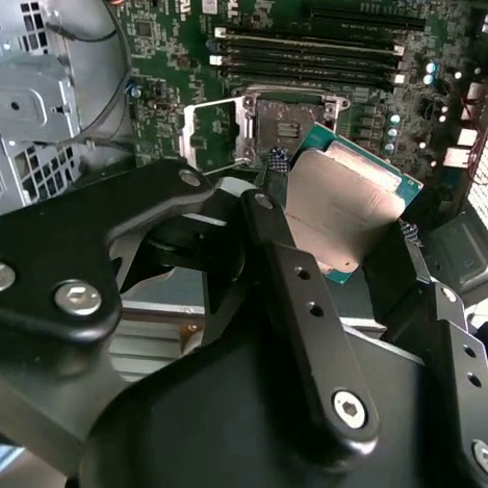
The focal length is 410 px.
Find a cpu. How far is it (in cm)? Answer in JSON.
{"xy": [351, 202], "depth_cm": 14.2}
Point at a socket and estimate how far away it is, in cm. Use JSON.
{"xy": [282, 123], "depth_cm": 36.8}
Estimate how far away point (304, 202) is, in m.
0.14
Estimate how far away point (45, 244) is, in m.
0.07
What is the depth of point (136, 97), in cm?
36.0
